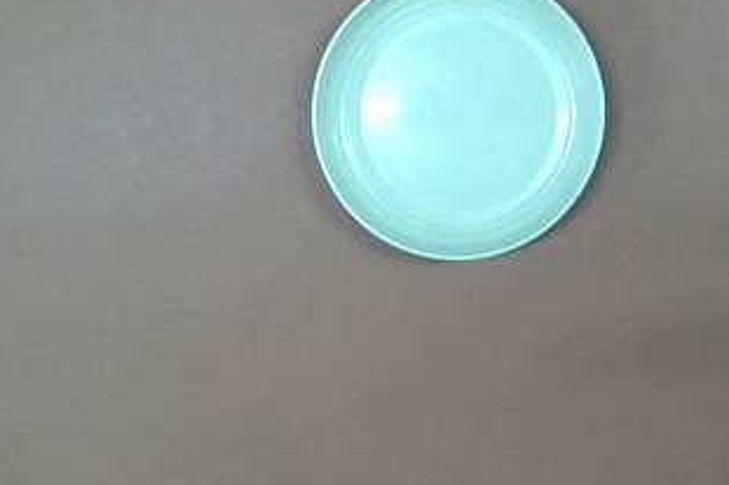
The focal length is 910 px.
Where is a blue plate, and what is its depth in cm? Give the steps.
Pixel: (460, 83)
Edges: (312, 112), (603, 112)
Span in pixels = 603 - 312 = 291 px
Actual span ~ 20.0 cm
Distance = focal length * actual span / span in pixels = 910 * 20.0 / 291 = 62.5 cm
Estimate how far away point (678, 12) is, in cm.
62.9
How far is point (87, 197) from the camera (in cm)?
67.1
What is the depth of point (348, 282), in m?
0.665
